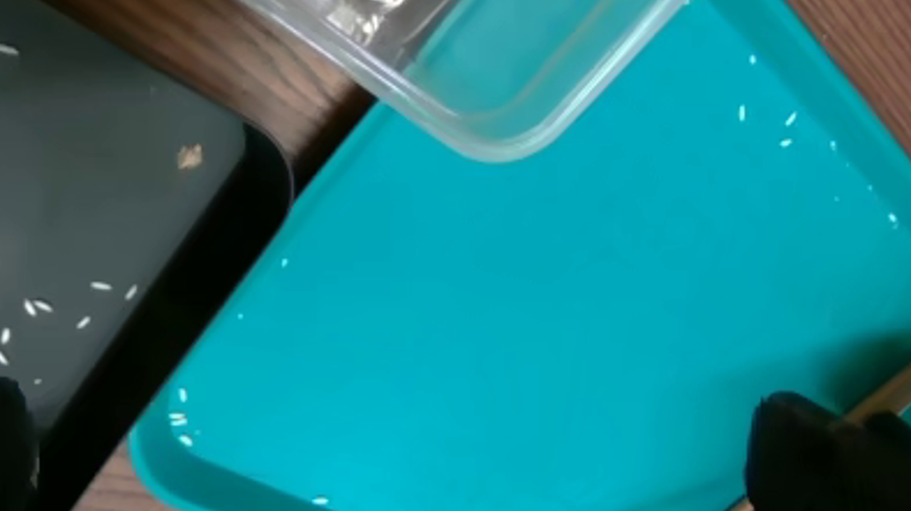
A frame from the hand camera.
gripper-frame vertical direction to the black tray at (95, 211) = down
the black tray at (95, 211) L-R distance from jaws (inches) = left: 4.0
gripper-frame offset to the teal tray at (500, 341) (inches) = right: 1.9, down: 5.8 and forward: 7.5
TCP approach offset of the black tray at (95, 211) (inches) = 5.9
